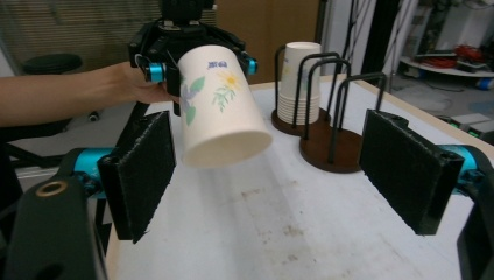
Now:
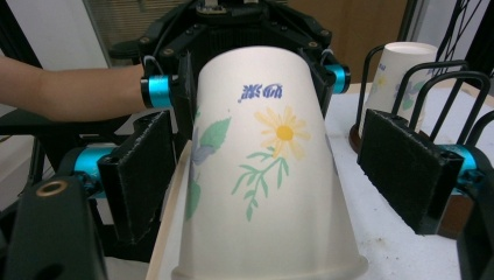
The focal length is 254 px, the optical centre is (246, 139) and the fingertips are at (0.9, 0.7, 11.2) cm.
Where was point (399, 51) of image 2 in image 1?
[295, 48]
